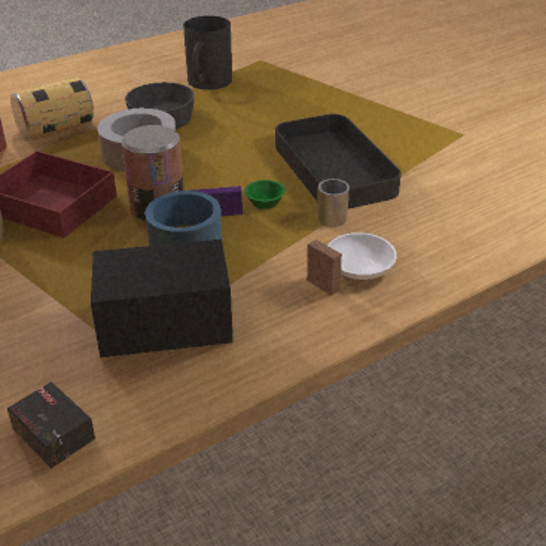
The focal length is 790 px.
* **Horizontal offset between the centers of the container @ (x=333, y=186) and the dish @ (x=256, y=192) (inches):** 3.9
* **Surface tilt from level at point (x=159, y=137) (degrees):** 0
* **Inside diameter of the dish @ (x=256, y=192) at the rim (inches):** 1.9
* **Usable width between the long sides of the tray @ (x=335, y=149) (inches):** 4.5
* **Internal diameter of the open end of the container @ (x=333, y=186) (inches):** 1.4
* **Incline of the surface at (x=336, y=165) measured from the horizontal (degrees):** 0
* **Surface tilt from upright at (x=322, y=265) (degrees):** 0
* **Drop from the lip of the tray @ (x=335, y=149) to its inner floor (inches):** 1.1
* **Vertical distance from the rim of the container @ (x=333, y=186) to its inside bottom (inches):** 1.9
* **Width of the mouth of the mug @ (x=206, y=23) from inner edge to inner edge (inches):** 3.1
